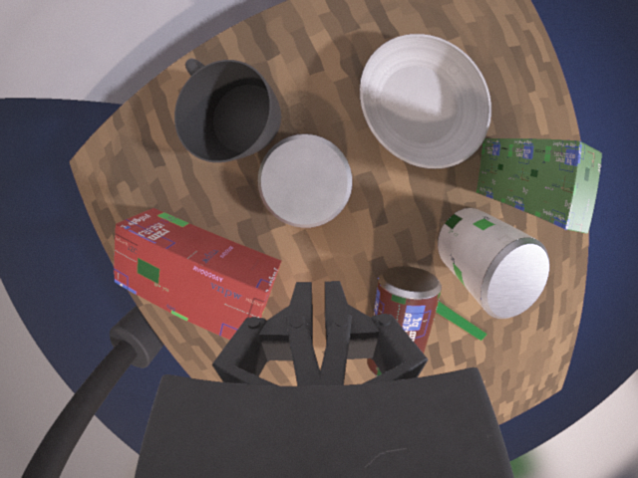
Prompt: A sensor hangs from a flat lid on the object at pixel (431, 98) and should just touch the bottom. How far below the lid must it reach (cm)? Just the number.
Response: 3

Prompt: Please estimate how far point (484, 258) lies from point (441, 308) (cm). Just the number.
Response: 14

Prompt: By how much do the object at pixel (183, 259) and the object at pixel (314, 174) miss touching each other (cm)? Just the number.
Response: 5

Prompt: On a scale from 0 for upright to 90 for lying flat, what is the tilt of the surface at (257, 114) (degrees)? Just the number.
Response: 90

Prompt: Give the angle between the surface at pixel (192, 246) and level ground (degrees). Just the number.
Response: 90

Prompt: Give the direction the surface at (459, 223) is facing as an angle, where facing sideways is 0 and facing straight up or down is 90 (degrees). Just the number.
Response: 0

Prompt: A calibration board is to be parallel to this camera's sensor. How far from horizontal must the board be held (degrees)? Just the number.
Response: 19

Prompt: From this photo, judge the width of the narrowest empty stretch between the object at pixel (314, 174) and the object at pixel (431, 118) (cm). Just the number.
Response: 3

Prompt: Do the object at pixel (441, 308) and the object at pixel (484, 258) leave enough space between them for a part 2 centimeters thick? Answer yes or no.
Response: yes

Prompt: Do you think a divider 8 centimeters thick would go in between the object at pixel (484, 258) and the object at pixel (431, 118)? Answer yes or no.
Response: no

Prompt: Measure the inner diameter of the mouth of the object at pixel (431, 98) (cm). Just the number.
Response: 12

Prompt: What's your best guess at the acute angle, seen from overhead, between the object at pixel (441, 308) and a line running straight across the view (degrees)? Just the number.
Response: 33

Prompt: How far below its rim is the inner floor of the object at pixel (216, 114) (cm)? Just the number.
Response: 6

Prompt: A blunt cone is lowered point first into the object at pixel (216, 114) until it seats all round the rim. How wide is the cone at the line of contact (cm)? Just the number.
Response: 8

